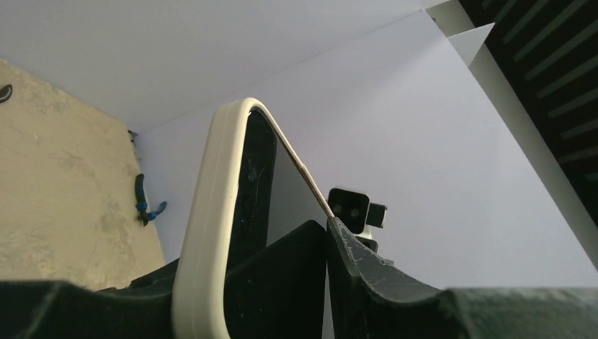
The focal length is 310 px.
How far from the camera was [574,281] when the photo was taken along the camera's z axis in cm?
68.9

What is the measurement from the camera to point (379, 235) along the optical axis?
0.767 m

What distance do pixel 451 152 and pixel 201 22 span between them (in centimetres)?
67.2

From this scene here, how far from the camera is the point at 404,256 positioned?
74.8cm

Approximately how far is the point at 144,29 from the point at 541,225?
986mm

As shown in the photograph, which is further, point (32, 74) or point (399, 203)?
point (399, 203)

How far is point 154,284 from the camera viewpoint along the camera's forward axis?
0.071 m

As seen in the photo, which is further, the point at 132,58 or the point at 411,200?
the point at 411,200

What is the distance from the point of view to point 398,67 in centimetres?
86.8

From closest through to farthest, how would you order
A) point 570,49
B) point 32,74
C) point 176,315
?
point 176,315, point 32,74, point 570,49

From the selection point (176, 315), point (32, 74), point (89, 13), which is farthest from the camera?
point (32, 74)

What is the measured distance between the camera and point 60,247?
0.493 metres

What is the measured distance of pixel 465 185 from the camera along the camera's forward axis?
0.769 meters

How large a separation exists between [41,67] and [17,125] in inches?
5.78

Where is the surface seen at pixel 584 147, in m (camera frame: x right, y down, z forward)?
(2.026, -0.153, 2.113)

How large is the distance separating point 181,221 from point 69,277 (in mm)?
356

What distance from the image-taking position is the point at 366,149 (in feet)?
2.701

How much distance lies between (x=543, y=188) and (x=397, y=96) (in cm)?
43.1

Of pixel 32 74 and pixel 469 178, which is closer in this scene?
pixel 32 74

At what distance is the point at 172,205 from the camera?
0.853 metres

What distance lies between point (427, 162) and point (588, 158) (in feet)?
7.082

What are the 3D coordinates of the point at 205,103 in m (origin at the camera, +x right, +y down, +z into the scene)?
(-0.274, -0.193, 0.905)

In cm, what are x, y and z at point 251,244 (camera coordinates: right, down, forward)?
(-1.3, 2.0, 8.2)
